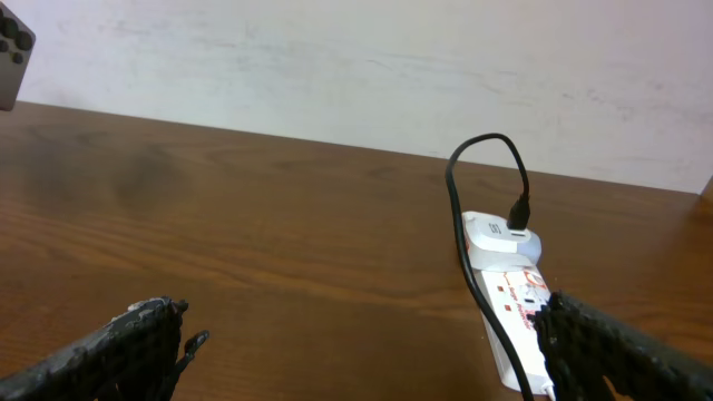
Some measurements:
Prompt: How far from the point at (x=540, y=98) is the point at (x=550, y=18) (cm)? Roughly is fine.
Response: 11

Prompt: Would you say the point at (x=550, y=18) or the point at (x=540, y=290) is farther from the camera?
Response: point at (x=550, y=18)

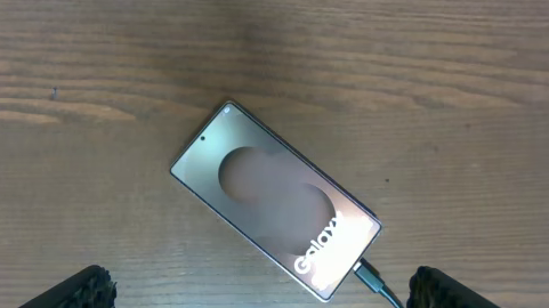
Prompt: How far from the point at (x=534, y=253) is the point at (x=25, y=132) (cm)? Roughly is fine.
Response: 43

